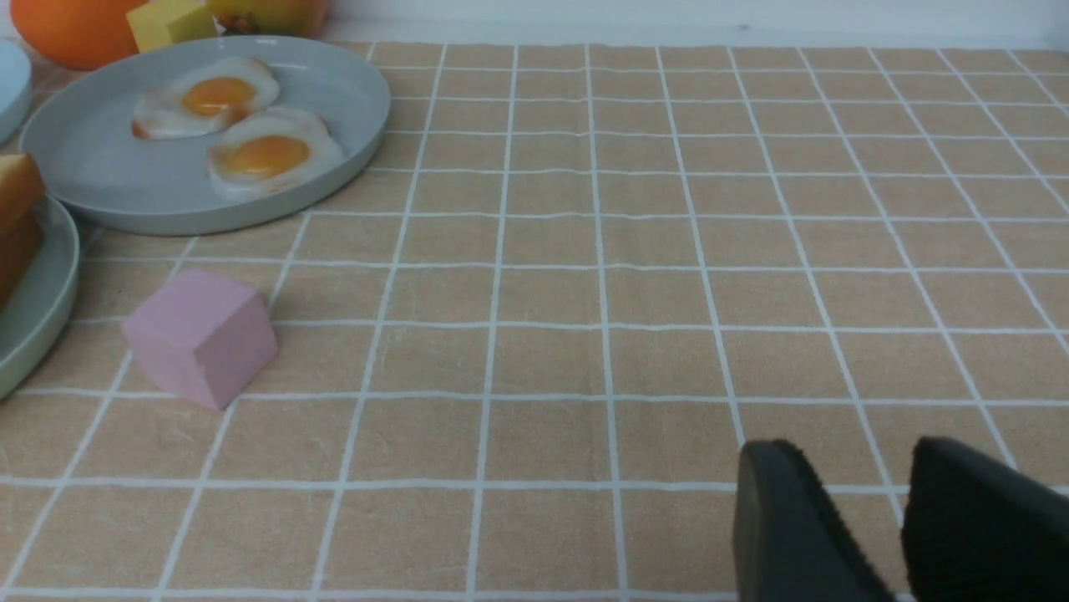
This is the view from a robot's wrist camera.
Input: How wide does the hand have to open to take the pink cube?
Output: 5.3 centimetres
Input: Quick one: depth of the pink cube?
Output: 26.7 centimetres
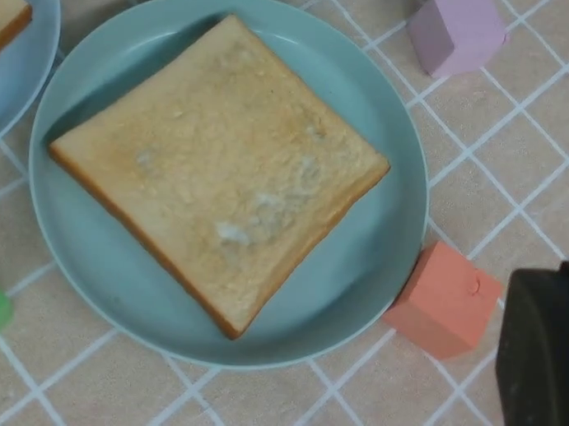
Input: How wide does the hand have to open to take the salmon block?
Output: 3.9 centimetres
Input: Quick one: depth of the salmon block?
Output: 32.0 centimetres
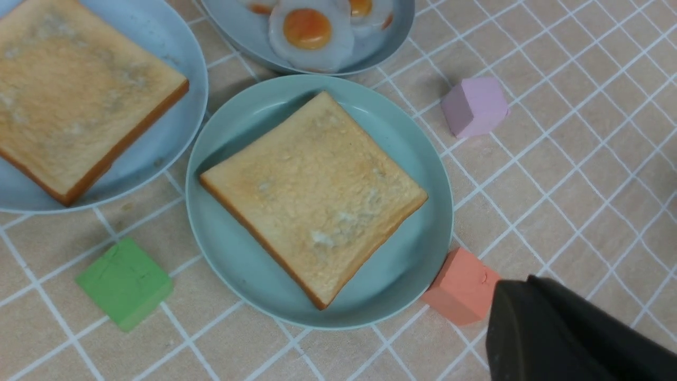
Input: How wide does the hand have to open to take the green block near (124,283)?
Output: 4.2 centimetres
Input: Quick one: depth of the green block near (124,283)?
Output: 25.5 centimetres
